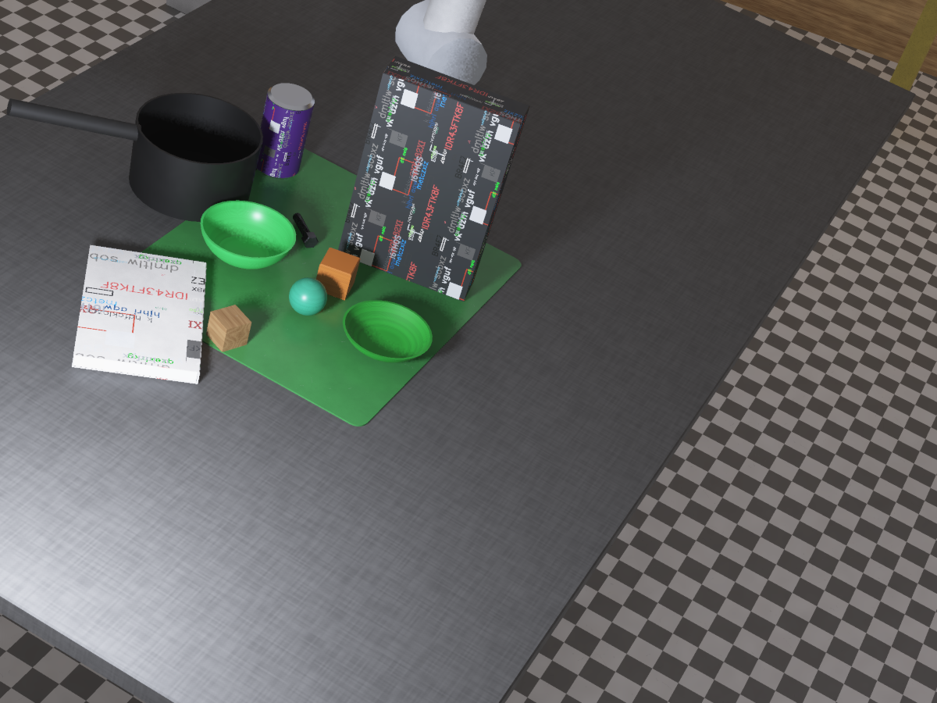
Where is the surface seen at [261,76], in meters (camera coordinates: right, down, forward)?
(-0.316, -0.420, 2.586)

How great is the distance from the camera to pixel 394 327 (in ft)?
7.15

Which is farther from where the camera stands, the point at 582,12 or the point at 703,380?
the point at 582,12

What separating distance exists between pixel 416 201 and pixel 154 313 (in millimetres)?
375

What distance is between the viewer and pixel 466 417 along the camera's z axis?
6.863 ft

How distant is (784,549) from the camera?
3.47 meters

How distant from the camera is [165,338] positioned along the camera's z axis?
2030 millimetres

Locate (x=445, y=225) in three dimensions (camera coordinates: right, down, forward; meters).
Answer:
(-0.030, -0.165, 2.209)

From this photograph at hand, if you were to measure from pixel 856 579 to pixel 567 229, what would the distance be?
4.399 feet

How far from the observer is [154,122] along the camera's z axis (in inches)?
91.02

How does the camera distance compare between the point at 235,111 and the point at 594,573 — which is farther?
the point at 594,573

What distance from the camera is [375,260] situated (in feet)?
7.45

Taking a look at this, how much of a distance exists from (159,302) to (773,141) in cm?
120.9

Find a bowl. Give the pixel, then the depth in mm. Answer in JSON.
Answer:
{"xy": [247, 233], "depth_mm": 2253}

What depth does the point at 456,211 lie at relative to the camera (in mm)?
2192

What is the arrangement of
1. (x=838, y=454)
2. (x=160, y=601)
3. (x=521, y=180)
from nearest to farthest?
(x=160, y=601) < (x=521, y=180) < (x=838, y=454)

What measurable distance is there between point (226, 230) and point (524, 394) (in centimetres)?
45.6

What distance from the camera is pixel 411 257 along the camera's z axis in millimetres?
2252

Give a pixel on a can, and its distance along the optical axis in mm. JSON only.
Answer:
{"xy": [284, 130], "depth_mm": 2326}
